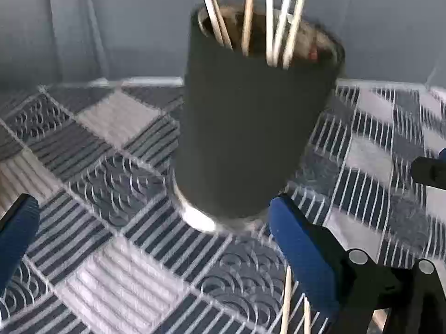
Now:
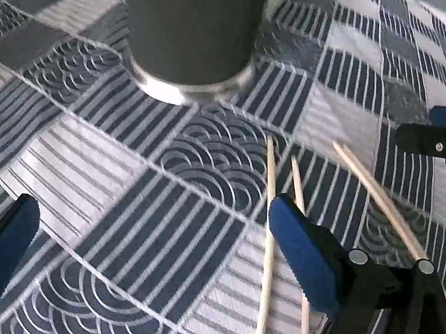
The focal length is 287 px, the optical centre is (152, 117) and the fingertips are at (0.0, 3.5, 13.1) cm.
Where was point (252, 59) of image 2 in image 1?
[281, 189]
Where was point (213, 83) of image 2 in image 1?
[248, 216]
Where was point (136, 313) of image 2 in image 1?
out of view
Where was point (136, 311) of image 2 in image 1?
out of view
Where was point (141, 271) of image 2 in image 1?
out of view
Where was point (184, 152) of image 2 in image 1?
[220, 279]
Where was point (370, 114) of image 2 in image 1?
[374, 232]
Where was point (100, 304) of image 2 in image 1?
out of view
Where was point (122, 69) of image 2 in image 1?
[166, 195]
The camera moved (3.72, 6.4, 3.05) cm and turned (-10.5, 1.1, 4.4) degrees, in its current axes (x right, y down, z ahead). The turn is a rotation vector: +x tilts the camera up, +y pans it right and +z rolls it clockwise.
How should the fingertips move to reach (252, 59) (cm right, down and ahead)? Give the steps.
Match in image 1: (281, 189)
Lens distortion: too large to triangulate
Depth ≈ 22.9 cm
Right of the camera ≈ 8.5 cm
Down from the camera ≈ -4.9 cm
Offset = (right, down, depth) - fingertips = (8.5, -4.9, 22.9) - (0.0, 3.5, 13.1) = (8.5, -8.4, 9.8) cm
Would the fingertips close on that exact spot? no
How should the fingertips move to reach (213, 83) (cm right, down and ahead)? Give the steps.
Match in image 1: (248, 216)
Lens distortion: too large to triangulate
Depth ≈ 21.2 cm
Right of the camera = (x - centre x) · depth / focal length = (213 - 152) · 21.2 / 287 = 4.5 cm
Down from the camera = (y - centre y) · depth / focal length = (83 - 117) · 21.2 / 287 = -2.5 cm
Offset = (right, down, depth) - fingertips = (4.5, -2.5, 21.2) - (0.0, 3.5, 13.1) = (4.5, -6.0, 8.1) cm
Would the fingertips close on that exact spot? no
